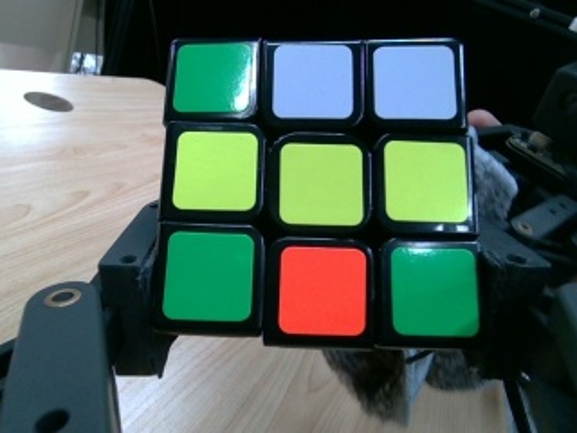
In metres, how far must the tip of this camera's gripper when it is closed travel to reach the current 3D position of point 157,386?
0.133

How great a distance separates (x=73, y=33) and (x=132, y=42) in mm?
461

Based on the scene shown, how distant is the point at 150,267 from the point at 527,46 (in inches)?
46.29

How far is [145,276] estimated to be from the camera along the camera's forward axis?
0.071 m

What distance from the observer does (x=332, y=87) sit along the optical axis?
77 millimetres

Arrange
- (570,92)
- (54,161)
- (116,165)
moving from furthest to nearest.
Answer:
(116,165) → (54,161) → (570,92)

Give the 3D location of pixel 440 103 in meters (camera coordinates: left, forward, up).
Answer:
(-0.029, 0.077, 0.022)

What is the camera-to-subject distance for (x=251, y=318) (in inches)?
2.77

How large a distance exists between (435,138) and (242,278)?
0.045 metres

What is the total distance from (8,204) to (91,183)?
7.2 centimetres

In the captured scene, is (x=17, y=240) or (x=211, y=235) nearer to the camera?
(x=211, y=235)

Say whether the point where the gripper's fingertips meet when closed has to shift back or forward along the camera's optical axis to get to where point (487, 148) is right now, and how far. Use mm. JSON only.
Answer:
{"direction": "forward", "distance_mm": 79}

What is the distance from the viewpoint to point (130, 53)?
140.7 cm

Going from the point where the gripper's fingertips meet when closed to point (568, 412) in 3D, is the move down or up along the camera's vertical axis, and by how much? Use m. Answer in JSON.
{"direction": "down", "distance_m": 0.027}

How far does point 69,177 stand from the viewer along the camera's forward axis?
307mm

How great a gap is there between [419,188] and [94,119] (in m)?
0.432

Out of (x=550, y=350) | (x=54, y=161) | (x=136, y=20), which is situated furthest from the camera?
(x=136, y=20)

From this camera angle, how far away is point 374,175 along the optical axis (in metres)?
0.076

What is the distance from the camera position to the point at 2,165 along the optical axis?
0.282 m

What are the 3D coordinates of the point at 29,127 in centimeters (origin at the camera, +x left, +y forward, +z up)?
(24.1, 34.6, 8.3)

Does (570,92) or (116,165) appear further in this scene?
(116,165)

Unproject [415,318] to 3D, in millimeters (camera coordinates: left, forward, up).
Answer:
(-22, 69, -18)

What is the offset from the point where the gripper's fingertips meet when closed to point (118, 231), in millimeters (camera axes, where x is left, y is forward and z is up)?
(126, 165, -9)

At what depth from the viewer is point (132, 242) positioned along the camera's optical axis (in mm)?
78

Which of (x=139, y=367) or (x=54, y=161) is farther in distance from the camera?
(x=54, y=161)

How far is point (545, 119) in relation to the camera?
0.190 metres
